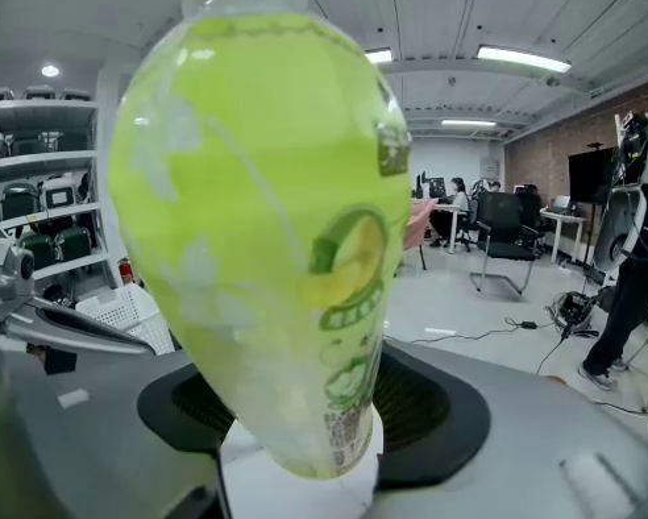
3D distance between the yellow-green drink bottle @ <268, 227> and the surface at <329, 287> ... 0.9 inches
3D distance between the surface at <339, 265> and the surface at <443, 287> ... 86.1 inches
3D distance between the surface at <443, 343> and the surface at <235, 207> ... 58.2 inches
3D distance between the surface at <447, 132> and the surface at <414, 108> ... 54.0 inches
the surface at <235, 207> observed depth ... 1.9 inches
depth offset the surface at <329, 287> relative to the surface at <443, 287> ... -71.1 inches
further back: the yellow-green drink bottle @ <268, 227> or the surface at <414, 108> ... The surface at <414, 108>
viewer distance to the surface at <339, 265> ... 2.2 inches
